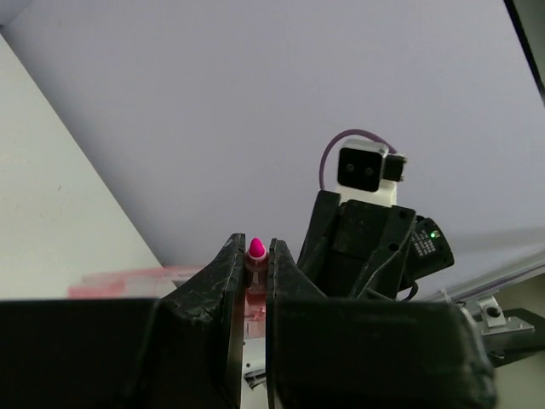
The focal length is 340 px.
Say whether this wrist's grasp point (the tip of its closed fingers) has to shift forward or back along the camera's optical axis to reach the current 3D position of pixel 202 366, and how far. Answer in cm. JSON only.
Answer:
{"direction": "back", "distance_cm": 9.3}

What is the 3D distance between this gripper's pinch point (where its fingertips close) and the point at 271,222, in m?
0.629

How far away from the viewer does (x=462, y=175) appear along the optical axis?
697 millimetres

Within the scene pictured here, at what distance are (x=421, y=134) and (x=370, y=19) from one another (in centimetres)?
24.5

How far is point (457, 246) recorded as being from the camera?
2.435ft

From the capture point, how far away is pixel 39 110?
2.193ft

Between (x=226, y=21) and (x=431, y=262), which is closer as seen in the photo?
(x=431, y=262)

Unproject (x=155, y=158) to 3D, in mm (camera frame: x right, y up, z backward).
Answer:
(-268, 113, -763)

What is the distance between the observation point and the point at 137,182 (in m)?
0.785

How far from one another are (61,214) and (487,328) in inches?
35.11

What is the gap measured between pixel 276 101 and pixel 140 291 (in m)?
0.483

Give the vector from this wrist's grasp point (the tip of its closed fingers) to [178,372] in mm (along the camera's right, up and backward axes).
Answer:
(-6, -5, 105)

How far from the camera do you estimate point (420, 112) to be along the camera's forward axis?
67.1 centimetres

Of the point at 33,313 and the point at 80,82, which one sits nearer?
the point at 33,313

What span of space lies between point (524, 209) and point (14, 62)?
43.21 inches

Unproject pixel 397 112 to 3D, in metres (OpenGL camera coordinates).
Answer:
(0.254, 0.192, -0.677)

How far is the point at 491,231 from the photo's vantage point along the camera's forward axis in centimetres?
72.4

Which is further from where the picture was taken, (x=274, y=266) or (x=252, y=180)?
(x=252, y=180)

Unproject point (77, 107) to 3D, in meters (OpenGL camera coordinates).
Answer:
(-0.440, 0.226, -0.749)

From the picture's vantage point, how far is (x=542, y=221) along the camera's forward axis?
706 mm

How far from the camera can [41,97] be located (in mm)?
688

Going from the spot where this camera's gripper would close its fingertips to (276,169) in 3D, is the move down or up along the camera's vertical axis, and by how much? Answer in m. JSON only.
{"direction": "up", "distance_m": 0.100}

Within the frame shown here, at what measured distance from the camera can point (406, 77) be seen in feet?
2.152

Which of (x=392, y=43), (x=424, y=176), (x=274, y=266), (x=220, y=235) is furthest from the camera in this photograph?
(x=220, y=235)

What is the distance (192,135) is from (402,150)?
45.1cm

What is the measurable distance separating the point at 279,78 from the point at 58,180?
0.473 m

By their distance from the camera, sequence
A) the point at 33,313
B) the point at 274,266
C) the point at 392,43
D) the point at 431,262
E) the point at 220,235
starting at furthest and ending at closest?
the point at 220,235
the point at 392,43
the point at 431,262
the point at 274,266
the point at 33,313
